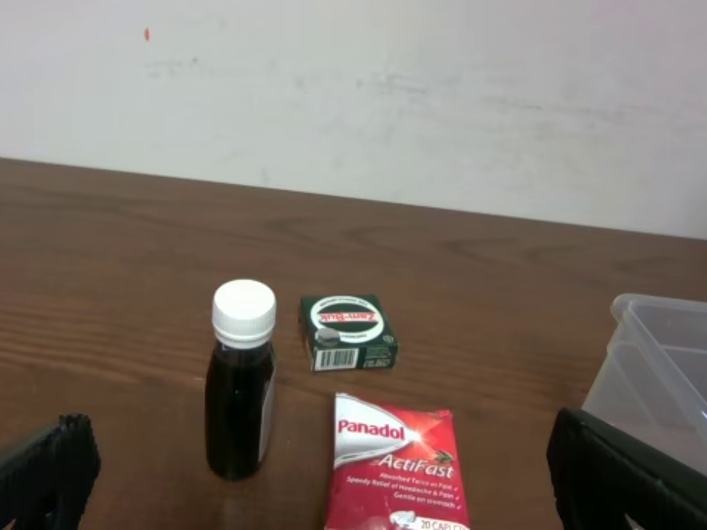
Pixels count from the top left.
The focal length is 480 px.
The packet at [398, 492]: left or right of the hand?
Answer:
Right, that's it.
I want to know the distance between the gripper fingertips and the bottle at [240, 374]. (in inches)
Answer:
About 5.5 in.
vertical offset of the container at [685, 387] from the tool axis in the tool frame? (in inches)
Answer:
Shift 3.2 in down.
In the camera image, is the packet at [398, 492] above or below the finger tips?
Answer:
In the camera image, the packet at [398, 492] is below the finger tips.
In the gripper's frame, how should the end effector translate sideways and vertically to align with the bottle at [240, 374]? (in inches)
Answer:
The gripper should go 1.3 in left and 3.0 in down.
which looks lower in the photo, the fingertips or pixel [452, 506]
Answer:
In the photo, pixel [452, 506] appears lower than the fingertips.
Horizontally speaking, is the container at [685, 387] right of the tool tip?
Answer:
Yep.
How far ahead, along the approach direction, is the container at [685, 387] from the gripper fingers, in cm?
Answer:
Something like 10.8 cm.
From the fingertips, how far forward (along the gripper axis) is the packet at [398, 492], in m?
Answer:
Around 0.090 m to go.
